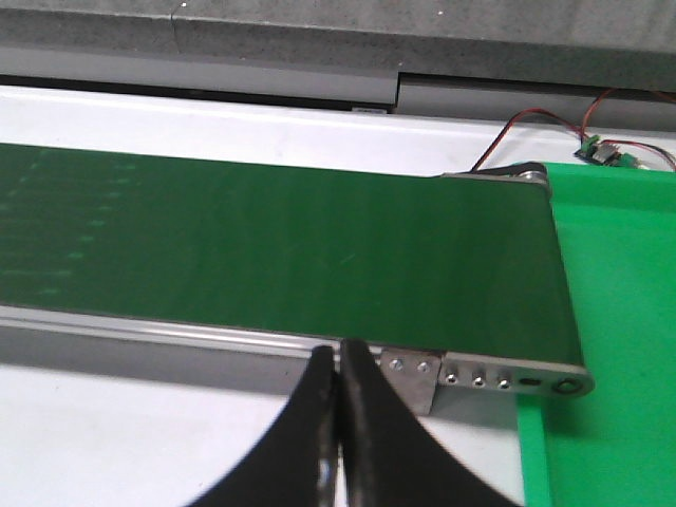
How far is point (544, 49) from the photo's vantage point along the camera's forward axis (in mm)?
470

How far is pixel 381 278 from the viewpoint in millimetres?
322

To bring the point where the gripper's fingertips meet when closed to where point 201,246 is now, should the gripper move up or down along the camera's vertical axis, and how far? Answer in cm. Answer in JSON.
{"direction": "up", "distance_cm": 2.8}

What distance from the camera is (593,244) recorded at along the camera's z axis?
42.9cm

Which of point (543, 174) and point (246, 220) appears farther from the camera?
point (543, 174)

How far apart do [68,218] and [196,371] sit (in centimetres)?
13.7

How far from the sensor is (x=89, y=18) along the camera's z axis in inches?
19.92

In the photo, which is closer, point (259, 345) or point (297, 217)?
point (259, 345)

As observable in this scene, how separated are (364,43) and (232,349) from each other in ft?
1.06

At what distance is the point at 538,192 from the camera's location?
37.1 centimetres

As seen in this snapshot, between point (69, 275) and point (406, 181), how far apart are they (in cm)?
23.3

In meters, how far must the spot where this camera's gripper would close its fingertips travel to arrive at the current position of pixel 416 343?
0.18

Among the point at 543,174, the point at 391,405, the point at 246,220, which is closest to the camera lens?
the point at 391,405

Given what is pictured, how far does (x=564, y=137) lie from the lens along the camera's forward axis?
0.52 m

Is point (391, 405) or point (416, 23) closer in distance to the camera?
point (391, 405)

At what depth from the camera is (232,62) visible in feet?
1.75

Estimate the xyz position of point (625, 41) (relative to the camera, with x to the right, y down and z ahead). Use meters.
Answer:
(0.259, -0.177, 0.466)

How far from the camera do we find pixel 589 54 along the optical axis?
1.533 ft

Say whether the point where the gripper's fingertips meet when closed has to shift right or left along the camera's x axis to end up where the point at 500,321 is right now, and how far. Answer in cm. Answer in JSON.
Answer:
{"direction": "right", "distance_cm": 9.2}

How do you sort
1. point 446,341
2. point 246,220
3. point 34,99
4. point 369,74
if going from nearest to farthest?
point 446,341, point 246,220, point 369,74, point 34,99

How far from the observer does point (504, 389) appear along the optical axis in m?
0.29

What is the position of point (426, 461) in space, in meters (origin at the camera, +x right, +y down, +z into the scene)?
(0.012, 0.029, 0.069)

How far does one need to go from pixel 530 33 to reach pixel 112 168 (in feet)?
1.25

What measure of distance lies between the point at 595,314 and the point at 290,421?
360 mm

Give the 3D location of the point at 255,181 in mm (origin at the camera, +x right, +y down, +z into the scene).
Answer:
(-58, -44, 381)

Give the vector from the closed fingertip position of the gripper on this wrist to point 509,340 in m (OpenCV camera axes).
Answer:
(0.094, 0.023, 0.173)

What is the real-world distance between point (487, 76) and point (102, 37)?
378 mm
